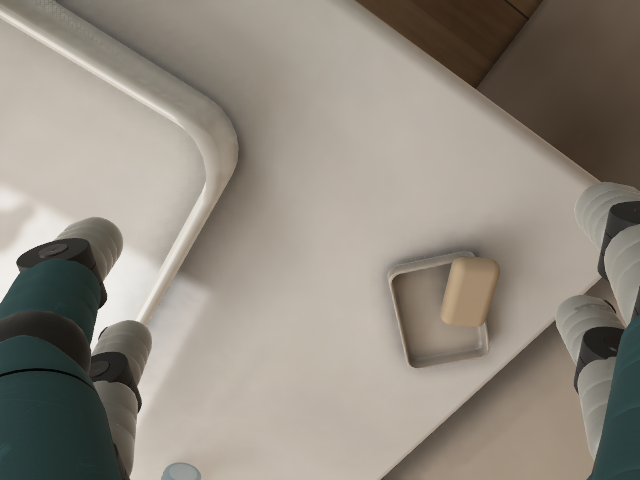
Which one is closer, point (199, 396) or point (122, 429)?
point (122, 429)

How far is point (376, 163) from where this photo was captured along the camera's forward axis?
399mm

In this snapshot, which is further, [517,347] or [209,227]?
[517,347]

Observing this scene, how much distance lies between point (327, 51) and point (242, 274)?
23.2 cm

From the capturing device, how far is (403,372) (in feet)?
1.669

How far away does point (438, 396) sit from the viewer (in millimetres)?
524

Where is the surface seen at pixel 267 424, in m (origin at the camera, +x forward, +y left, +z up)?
(0.553, 0.067, -0.235)

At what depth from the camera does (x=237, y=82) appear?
1.216 ft

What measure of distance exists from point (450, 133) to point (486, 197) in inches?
2.88

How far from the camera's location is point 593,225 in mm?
110

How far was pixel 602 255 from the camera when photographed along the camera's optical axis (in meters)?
0.104

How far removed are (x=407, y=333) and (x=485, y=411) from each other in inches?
7.69

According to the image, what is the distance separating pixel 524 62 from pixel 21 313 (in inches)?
45.39

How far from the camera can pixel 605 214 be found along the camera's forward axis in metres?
0.107

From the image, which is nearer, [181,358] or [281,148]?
[281,148]

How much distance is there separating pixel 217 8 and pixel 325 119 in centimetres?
12.2

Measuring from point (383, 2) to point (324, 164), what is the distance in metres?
0.906

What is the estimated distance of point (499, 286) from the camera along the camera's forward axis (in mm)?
454

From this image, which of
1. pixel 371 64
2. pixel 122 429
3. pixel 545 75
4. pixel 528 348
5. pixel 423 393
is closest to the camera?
pixel 122 429

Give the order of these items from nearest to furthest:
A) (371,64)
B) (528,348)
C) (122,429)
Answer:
1. (122,429)
2. (371,64)
3. (528,348)

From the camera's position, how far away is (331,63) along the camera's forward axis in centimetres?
36.2

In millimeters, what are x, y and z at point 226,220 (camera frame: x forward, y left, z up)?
(428, 92, 19)

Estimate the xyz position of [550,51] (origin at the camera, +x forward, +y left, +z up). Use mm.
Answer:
(925, -491, 402)
